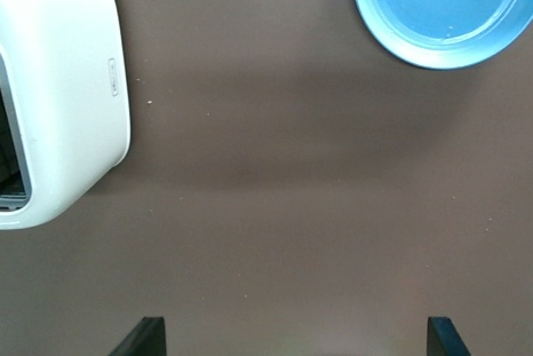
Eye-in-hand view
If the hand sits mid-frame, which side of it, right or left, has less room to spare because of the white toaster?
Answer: Left.
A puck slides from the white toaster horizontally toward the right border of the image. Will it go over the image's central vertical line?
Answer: Yes.
